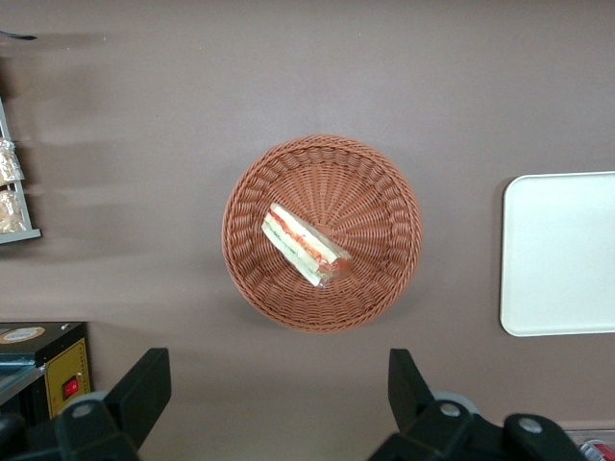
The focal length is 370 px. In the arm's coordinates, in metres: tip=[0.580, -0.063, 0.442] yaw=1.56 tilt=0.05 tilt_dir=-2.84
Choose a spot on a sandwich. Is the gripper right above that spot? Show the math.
Sandwich: pixel (306, 247)
Where the gripper would land: (303, 245)
Gap right in the image ~ 0.003 m
Gap up in the image ~ -0.002 m
Image right, in the arm's axes = (cos(yaw), sin(yaw)) = (cos(1.56), sin(1.56)) = (0.011, 1.000)
Image up, in the arm's axes = (-sin(yaw), cos(yaw)) = (-1.000, 0.011)
Move = gap right * image right + gap up * image up = 0.003 * (0.011, 1.000) + (-0.002) * (-1.000, 0.011) = (0.002, 0.003) m
New position = tip + move = (0.580, -0.063) + (0.002, 0.003) = (0.582, -0.060) m
Distance to move = sqrt(0.002**2 + 0.003**2) = 0.004 m
Lined up (within 0.02 m)? 0.004 < 0.02, so yes
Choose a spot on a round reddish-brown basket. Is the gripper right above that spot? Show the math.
Round reddish-brown basket: pixel (383, 191)
Where the gripper would land: (303, 245)
Gap right in the image ~ 0.120 m
Gap up in the image ~ 0.071 m
Image right, in the arm's axes = (cos(yaw), sin(yaw)) = (cos(1.56), sin(1.56)) = (0.011, 1.000)
Image up, in the arm's axes = (-sin(yaw), cos(yaw)) = (-1.000, 0.011)
Move = gap right * image right + gap up * image up = 0.120 * (0.011, 1.000) + 0.071 * (-1.000, 0.011) = (-0.070, 0.121) m
New position = tip + move = (0.580, -0.063) + (-0.070, 0.121) = (0.510, 0.058) m
Distance to move = sqrt((-0.070)**2 + 0.121**2) = 0.140 m
Lined up (within 0.02 m)? 0.140 >= 0.02, so no
